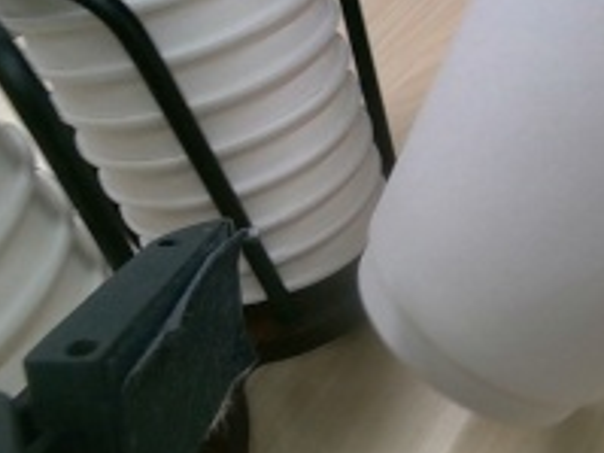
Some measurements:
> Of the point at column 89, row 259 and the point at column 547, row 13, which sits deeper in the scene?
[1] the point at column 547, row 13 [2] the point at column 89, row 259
[2] the point at column 89, row 259
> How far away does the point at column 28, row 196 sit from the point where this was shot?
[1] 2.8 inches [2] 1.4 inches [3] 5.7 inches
[3] 5.7 inches
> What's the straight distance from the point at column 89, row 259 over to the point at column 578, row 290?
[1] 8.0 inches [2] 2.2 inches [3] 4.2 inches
[3] 4.2 inches
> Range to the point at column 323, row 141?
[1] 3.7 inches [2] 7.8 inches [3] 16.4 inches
[2] 7.8 inches
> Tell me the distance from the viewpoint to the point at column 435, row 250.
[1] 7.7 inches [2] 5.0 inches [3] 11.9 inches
[2] 5.0 inches
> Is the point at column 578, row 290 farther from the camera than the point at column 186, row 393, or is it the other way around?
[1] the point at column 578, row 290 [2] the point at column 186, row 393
[1] the point at column 578, row 290
